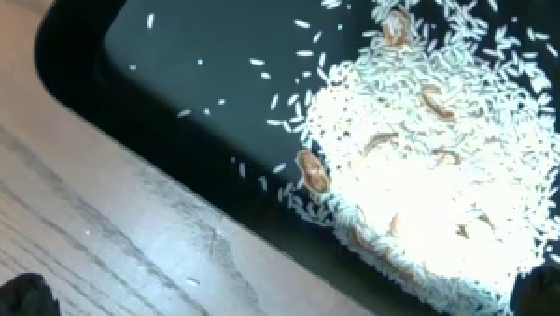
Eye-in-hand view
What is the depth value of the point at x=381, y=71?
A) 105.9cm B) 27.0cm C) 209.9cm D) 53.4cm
B)
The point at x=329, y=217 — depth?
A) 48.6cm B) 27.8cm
B)
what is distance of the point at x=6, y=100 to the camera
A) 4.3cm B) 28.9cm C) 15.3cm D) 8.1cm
B)
